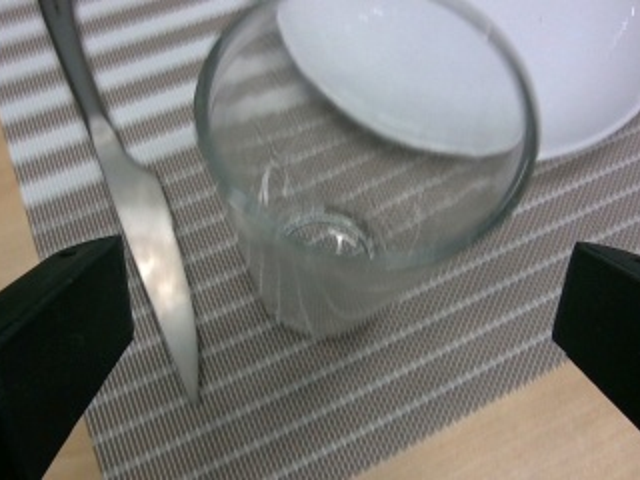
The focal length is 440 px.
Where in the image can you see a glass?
[359,189]

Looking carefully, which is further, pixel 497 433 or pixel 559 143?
pixel 559 143

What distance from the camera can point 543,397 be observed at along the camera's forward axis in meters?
0.173

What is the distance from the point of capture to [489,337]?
17.9 centimetres

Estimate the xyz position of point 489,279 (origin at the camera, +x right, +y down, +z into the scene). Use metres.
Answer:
(0.071, 0.016, 0.186)

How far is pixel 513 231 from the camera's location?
0.635ft

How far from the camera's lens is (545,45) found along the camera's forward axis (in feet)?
0.724

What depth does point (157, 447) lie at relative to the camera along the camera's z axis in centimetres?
15.7

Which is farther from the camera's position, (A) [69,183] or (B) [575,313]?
(A) [69,183]

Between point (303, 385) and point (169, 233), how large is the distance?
8.3cm

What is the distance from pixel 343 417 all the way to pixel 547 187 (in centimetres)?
13.7

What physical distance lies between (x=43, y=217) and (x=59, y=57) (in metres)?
0.083

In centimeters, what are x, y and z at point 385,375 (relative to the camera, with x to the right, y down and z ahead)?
(2.5, 5.3, 17.1)

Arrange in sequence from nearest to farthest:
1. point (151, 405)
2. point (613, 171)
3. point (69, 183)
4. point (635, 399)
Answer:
point (635, 399)
point (151, 405)
point (69, 183)
point (613, 171)

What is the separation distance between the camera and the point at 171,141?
0.642ft

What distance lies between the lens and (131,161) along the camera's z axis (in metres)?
0.189

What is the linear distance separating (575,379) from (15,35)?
30.0 centimetres

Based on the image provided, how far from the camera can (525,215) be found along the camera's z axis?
19.6 cm
